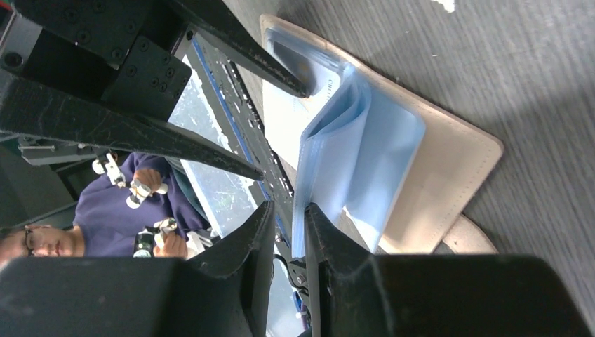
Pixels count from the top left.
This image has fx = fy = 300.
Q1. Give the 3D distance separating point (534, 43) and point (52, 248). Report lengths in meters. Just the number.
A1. 1.304

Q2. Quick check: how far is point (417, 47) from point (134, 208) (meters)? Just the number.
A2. 1.184

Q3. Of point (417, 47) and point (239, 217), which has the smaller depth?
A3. point (417, 47)

